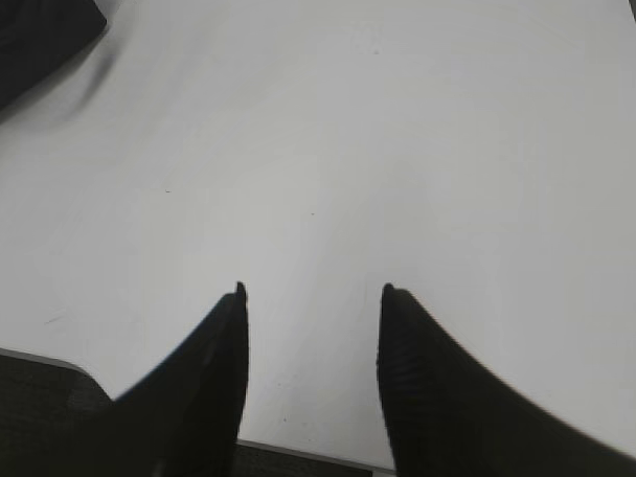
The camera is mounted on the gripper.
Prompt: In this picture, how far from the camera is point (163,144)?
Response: 42 cm

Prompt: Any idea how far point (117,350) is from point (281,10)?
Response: 38 cm

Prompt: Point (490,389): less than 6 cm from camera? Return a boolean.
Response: False

